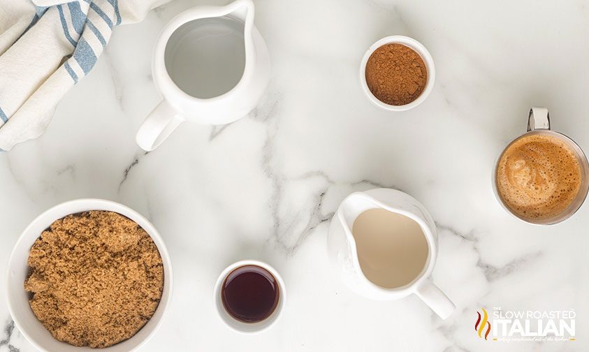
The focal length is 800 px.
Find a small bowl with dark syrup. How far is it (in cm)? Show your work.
Location: (249, 296)
Opposite edges: (245, 332), (253, 260)
Span in pixels = sqrt((253 - 245)^2 + (332 - 260)^2) = 72 px
Real span: about 6.4 cm
Distance from the camera = focal length * real span / span in pixels = 800 * 6.4 / 72 = 71.1 cm
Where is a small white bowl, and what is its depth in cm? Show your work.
Location: (423, 57)
Opposite edges: (366, 96), (427, 49)
Span in pixels = sqrt((427 - 366)^2 + (96 - 49)^2) = 77 px
Real span: about 6.7 cm
Distance from the camera = focal length * real span / span in pixels = 800 * 6.7 / 77 = 69.6 cm
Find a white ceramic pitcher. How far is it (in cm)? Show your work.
Location: (350, 254)
Opposite edges: (342, 202), (446, 317)
Span in pixels = sqrt((446 - 342)^2 + (317 - 202)^2) = 155 px
Real span: about 12.6 cm
Distance from the camera = focal length * real span / span in pixels = 800 * 12.6 / 155 = 65.0 cm
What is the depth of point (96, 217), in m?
0.68
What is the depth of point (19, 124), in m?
0.68
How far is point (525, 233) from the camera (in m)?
0.73
